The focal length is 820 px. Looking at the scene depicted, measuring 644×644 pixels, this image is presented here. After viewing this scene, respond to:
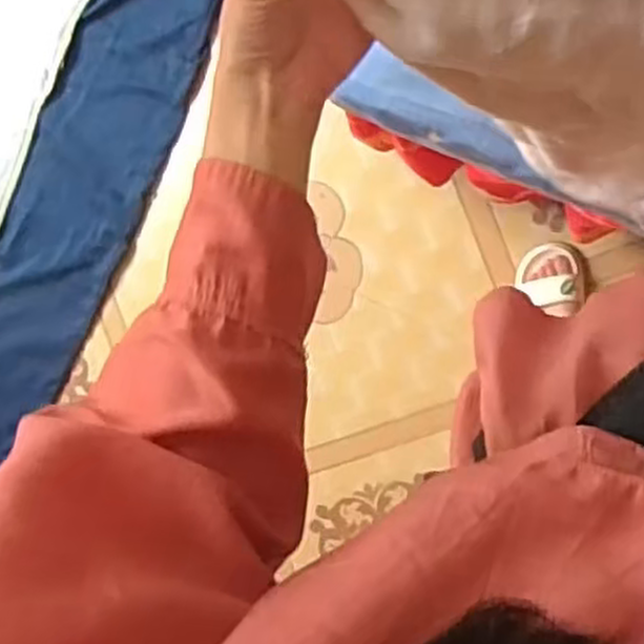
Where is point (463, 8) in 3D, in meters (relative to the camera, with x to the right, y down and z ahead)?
(0.064, -0.142, 0.354)

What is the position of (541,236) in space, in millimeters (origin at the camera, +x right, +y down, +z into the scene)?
(381, -149, 1380)

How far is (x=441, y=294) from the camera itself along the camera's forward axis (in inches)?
57.76

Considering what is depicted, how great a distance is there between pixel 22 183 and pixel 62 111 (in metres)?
0.17

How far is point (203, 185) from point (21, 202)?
4.643 feet

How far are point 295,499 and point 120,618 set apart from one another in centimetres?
13.2

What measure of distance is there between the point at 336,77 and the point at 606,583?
0.25 metres

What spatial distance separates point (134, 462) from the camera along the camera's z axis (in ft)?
1.17

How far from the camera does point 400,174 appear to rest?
1.41m

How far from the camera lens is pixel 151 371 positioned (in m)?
0.40

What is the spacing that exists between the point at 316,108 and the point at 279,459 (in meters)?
0.17

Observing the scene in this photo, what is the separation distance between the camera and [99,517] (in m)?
0.34

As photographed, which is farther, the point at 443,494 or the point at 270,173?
the point at 270,173

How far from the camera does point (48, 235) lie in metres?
1.71

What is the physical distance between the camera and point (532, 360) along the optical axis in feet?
2.19

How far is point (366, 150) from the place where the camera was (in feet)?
4.63

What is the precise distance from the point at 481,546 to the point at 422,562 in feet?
0.10

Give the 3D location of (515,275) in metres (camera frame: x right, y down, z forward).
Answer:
(0.344, -0.084, 1.424)

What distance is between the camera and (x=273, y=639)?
27.9 cm
